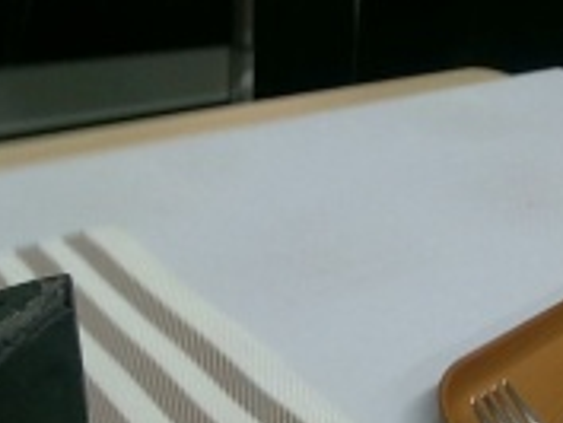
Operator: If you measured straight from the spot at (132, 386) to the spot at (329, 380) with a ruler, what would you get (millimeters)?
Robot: About 71 mm.
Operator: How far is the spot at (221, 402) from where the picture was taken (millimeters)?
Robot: About 240 mm.
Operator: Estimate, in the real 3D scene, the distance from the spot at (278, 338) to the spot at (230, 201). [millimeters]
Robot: About 131 mm.
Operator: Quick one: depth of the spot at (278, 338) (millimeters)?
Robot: About 277 mm.
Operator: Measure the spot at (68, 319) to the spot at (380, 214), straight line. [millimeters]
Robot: About 312 mm.
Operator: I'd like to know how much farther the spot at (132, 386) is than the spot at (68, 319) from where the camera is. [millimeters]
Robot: About 161 mm.
